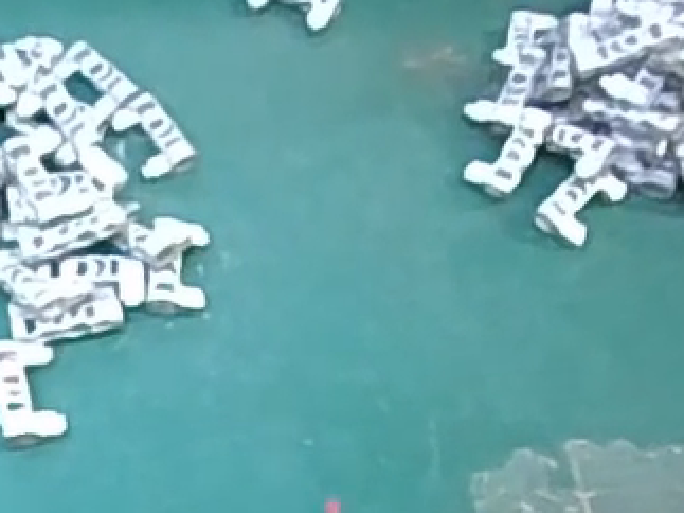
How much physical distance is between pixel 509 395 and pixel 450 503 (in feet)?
0.123

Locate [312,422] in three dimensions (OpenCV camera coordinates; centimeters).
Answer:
(-0.8, 4.3, 32.5)

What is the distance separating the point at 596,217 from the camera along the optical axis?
379 mm

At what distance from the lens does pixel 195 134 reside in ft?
1.262

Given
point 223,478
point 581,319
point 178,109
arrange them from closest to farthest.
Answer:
point 223,478 < point 581,319 < point 178,109

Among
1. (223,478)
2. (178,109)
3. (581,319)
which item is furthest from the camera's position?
(178,109)

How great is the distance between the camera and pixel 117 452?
0.315 meters

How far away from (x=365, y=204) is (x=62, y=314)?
0.096 meters

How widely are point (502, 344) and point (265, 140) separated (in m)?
0.098

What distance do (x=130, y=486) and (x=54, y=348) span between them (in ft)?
0.151

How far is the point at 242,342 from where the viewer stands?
339mm

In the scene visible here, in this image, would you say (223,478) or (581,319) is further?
(581,319)

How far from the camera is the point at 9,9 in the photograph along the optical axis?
1.362 feet

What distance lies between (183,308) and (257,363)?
0.089ft

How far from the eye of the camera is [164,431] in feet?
1.051

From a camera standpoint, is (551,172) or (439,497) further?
(551,172)

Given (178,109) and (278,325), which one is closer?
(278,325)

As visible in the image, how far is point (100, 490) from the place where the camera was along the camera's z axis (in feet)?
1.006

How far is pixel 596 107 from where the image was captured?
1.290 feet

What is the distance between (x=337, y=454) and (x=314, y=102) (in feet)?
0.420

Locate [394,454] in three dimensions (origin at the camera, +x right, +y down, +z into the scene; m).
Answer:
(0.014, 0.051, 0.321)

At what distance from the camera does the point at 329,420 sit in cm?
32.5

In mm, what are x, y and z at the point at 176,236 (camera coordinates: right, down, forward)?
(-47, -6, 351)
